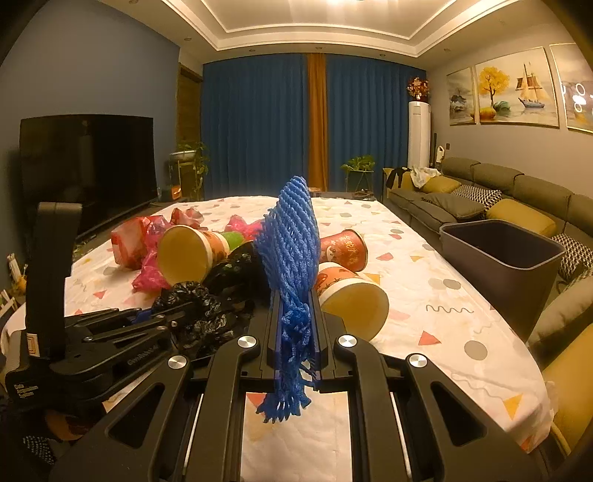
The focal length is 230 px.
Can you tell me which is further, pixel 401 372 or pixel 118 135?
pixel 118 135

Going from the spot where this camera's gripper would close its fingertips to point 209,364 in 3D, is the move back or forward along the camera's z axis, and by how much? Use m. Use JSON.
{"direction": "back", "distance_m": 0.064}

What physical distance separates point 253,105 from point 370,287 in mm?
3505

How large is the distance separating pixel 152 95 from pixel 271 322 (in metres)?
2.71

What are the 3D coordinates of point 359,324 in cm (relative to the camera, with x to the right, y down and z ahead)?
(5.9, 7.6, 19.7)

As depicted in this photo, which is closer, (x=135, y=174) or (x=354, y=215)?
(x=354, y=215)

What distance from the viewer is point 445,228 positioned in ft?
1.32

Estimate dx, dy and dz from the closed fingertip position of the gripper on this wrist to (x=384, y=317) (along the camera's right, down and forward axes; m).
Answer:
(0.083, 0.034, 0.068)

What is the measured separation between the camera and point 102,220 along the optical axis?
124.7cm

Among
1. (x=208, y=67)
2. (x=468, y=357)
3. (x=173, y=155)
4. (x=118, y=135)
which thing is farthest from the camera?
(x=208, y=67)

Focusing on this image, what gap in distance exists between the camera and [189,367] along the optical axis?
6.1cm

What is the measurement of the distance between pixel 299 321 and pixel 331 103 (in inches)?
138.41

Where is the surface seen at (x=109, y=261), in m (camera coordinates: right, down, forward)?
(-0.376, 0.038, 0.350)

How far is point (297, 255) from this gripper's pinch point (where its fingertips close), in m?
0.03

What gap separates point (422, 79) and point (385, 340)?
395.5cm

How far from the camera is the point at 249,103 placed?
9.569 ft

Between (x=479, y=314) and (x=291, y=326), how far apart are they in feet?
0.90

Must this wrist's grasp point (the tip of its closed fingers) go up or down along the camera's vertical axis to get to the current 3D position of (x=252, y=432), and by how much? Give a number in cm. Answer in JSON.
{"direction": "down", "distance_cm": 9.9}

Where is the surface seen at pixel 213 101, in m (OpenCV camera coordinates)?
(-1.261, -2.176, 2.899)

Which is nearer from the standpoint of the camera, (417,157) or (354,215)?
(354,215)

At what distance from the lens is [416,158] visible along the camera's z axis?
285.7 cm

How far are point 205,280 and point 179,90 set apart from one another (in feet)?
10.51

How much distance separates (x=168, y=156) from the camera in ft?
7.30

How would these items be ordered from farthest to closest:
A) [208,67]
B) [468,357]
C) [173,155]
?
[208,67] > [173,155] > [468,357]

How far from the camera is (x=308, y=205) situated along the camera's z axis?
0.496 ft

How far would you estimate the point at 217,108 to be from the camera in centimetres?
294.2

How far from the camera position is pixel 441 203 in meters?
1.67
